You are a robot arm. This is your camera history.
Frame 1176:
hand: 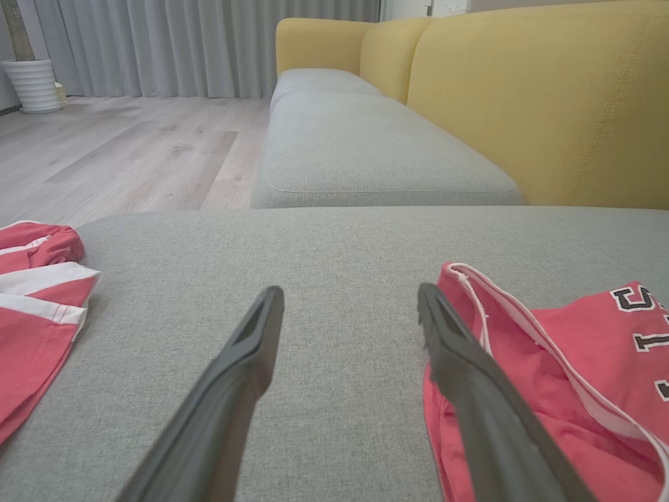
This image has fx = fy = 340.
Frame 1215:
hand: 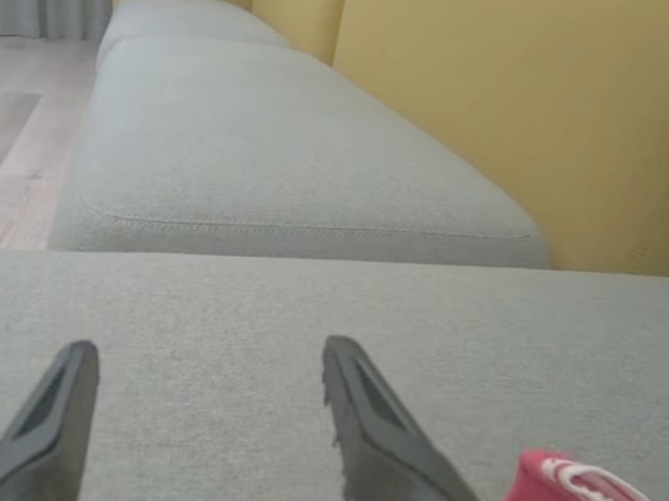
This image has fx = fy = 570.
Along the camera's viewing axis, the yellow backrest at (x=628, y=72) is 0.71 m out.
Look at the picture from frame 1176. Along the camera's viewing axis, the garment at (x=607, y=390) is 0.19 m out.
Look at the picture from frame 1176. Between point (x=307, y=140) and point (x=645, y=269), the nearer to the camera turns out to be point (x=645, y=269).
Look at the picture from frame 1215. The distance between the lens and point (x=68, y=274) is 0.36 m.
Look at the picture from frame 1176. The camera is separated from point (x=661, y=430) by 0.17 m.
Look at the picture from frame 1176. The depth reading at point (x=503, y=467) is 0.05 m.
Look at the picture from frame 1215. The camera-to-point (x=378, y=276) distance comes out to 0.44 m.
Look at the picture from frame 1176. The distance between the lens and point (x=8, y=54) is 2.56 m.
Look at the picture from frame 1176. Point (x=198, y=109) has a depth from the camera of 2.95 m.
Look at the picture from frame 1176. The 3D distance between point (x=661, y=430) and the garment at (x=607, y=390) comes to 0.03 m.
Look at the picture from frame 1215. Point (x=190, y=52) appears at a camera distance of 1.20 m.
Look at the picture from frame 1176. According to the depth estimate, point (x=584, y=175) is 0.63 m from the camera.
